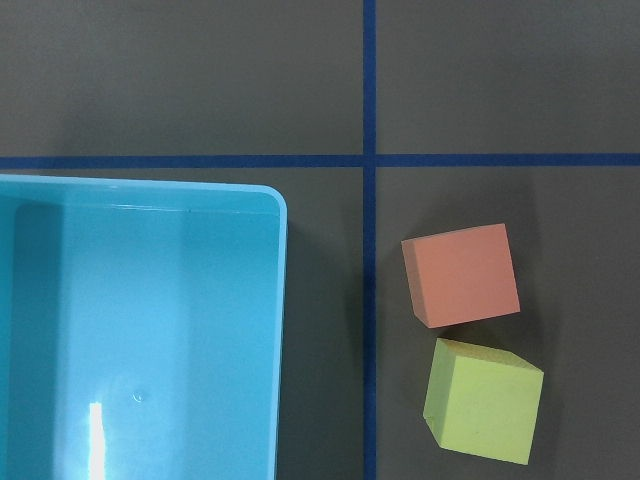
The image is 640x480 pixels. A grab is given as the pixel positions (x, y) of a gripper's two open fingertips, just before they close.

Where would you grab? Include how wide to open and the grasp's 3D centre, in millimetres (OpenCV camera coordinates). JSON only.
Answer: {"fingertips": [[452, 216], [454, 328]], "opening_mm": 83, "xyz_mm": [99, 23, 343]}

